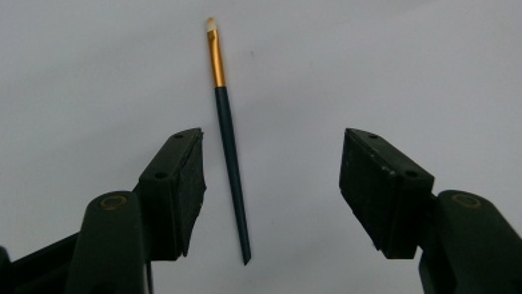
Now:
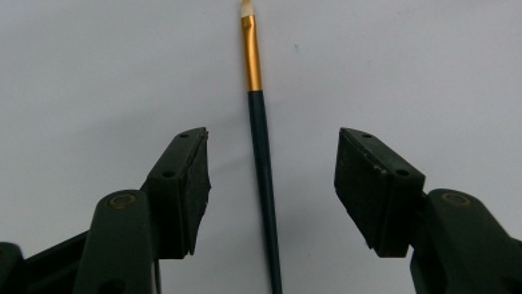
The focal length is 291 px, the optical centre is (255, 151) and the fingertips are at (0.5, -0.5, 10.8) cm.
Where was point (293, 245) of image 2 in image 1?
[261, 219]
